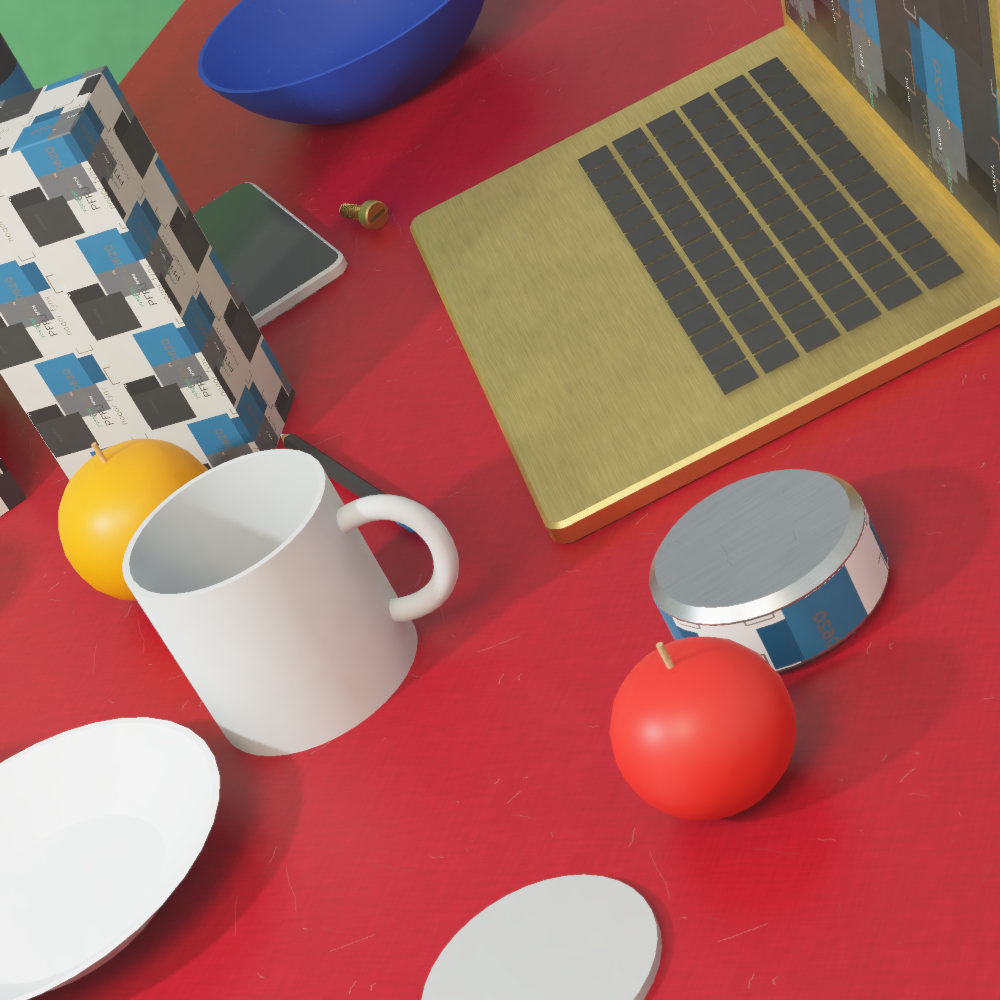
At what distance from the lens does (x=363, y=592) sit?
108.1 cm

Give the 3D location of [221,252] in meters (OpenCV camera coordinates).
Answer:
(-0.149, -0.132, 1.469)

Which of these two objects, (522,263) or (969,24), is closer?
(969,24)

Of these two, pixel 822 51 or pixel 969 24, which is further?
pixel 822 51

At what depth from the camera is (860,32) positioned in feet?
4.092

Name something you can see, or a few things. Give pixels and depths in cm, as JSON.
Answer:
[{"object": "box", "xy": [119, 291], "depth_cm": 123.0}, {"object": "bolt", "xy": [367, 213], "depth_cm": 142.0}]

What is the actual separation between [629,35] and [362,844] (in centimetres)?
60.7

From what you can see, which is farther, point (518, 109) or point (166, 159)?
point (166, 159)

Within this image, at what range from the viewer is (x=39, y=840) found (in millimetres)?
1112

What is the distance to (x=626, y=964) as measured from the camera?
909mm

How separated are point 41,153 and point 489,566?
26.9cm

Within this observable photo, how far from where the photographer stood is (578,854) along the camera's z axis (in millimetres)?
970

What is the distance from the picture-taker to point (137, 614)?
122.8 centimetres

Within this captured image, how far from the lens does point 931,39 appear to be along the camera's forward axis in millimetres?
1141

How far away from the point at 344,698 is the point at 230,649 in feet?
0.168

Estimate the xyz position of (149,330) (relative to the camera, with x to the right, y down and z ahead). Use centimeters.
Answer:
(-15.8, -7.7, 124.1)

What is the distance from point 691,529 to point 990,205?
20.3 centimetres

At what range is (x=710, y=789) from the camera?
3.023 feet
